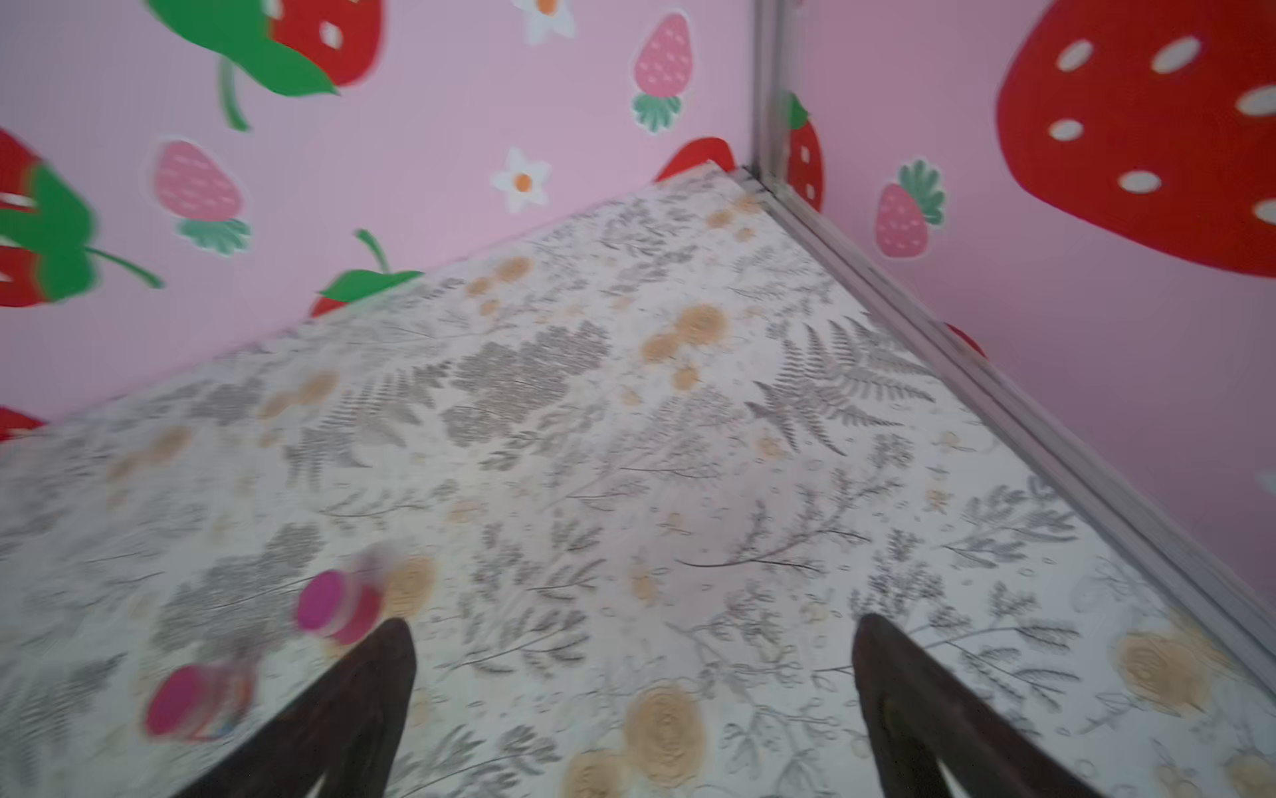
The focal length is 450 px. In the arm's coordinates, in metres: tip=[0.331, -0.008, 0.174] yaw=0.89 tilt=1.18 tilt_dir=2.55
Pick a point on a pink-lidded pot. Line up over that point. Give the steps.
Pink-lidded pot: at (339, 605)
Going straight down, the gripper lands at: (702, 738)
Error right in the image: about -0.227 m
Error up in the image: about 0.064 m
Image right, in the arm's axes = (cos(yaw), sin(yaw)) = (cos(0.89), sin(0.89)) = (0.629, 0.777)
Image up, in the arm's axes = (-sin(yaw), cos(yaw)) = (-0.777, 0.629)
Move = error right * image right + error up * image up = -0.227 * (0.629, 0.777) + 0.064 * (-0.777, 0.629) = (-0.193, -0.136) m
Goal = tip + move = (0.331, -0.008) + (-0.193, -0.136) = (0.138, -0.144) m
Distance to move = sqrt((-0.193)^2 + (-0.136)^2) = 0.236 m
Already lined up (within 0.02 m)? 0.236 >= 0.02, so no
